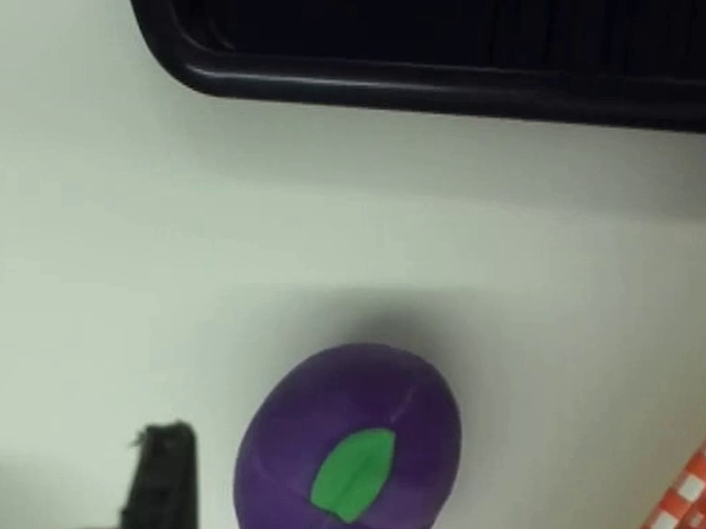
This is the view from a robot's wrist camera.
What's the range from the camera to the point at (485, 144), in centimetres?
33.9 cm
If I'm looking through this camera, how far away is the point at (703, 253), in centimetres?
32.6 cm
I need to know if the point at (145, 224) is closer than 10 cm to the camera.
no
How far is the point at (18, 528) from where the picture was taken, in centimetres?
37.7 cm
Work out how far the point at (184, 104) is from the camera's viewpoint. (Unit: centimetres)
36.2 cm
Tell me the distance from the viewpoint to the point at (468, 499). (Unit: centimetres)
34.2 cm
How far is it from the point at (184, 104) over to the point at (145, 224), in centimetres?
4.6 cm
